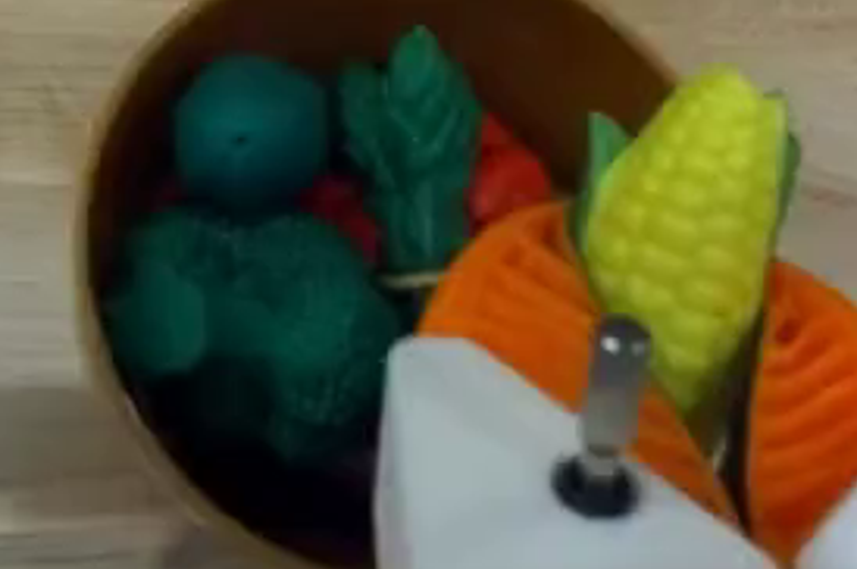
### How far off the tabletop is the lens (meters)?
The lens's height over the tabletop is 0.308 m.

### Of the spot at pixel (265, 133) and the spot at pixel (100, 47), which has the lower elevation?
The one that's lower is the spot at pixel (100, 47).

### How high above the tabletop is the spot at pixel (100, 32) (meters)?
Relative to the tabletop, the height of the spot at pixel (100, 32) is 0.000 m.

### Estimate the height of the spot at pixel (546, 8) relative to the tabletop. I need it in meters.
Measured up from the tabletop, the spot at pixel (546, 8) is at 0.093 m.

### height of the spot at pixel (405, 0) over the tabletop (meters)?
The spot at pixel (405, 0) is 0.084 m above the tabletop.

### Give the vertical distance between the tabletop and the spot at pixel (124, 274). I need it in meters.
Measured up from the tabletop, the spot at pixel (124, 274) is at 0.079 m.

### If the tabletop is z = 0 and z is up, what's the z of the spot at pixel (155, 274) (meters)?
The spot at pixel (155, 274) is 0.087 m above the tabletop.

